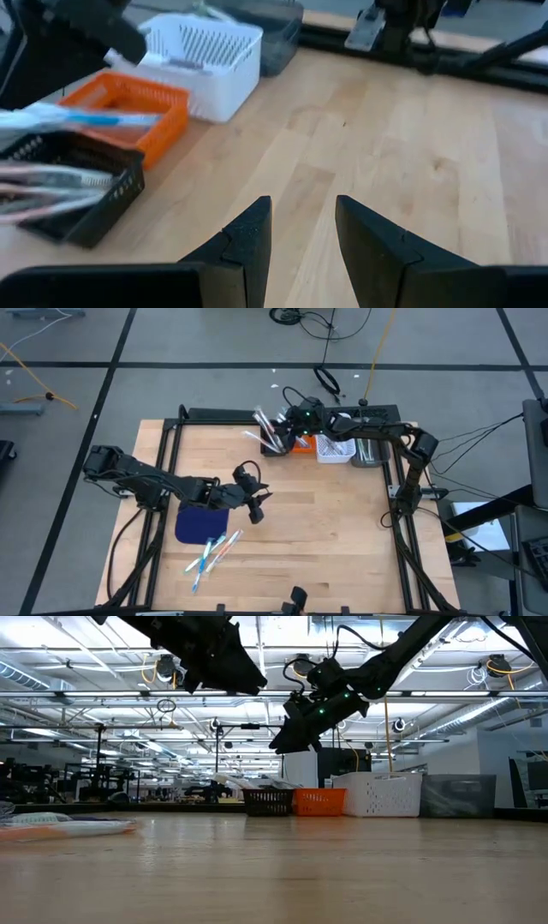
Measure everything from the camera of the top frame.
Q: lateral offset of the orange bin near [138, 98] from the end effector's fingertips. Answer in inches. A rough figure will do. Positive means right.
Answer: -8
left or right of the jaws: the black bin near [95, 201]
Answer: left
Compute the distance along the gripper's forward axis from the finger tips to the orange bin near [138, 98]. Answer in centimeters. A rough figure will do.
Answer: 31
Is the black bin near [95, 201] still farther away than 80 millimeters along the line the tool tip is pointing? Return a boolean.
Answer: true
